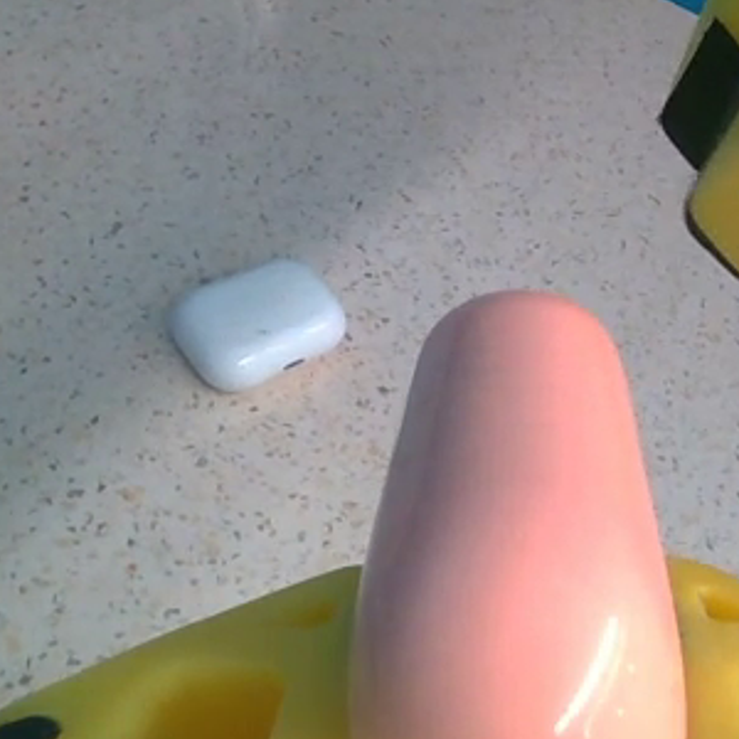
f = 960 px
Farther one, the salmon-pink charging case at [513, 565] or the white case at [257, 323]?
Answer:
white case
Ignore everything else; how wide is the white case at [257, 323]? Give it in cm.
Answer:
5.8
